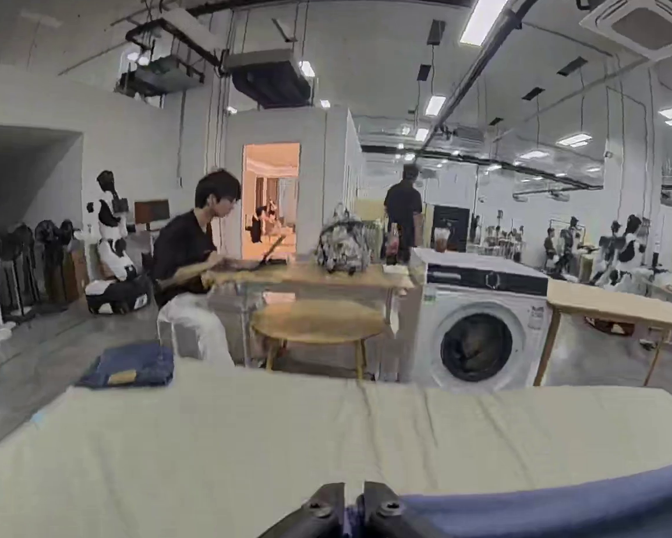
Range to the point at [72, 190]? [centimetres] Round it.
That's 371 centimetres.
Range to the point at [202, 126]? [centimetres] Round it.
That's 550 centimetres.
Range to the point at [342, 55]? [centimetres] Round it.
That's 705 centimetres.
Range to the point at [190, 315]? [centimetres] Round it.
That's 156 centimetres.
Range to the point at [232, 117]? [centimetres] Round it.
That's 618 centimetres.
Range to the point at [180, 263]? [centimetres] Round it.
That's 155 centimetres.
